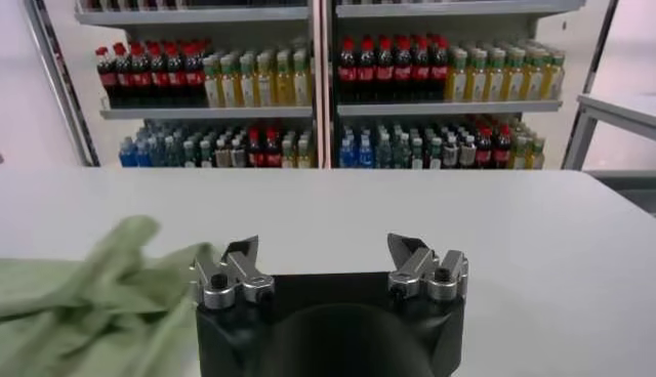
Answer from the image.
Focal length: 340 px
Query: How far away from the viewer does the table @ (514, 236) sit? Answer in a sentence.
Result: The distance between the lens and the table @ (514, 236) is 0.42 m.
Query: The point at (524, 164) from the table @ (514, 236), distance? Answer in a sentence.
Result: The distance from the point at (524, 164) to the table @ (514, 236) is 1.16 m.
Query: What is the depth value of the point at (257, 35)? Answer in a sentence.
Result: Looking through the camera, the point at (257, 35) is about 1.56 m away.
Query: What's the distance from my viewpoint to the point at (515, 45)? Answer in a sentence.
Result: The distance between the lens and the point at (515, 45) is 1.38 m.
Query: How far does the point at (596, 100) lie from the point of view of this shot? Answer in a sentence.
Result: The distance between the lens and the point at (596, 100) is 1.09 m.
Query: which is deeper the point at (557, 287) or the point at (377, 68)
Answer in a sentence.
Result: Measured from the camera, the farther of the point at (557, 287) and the point at (377, 68) is the point at (377, 68).
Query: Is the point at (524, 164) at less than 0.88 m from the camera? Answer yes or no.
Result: no
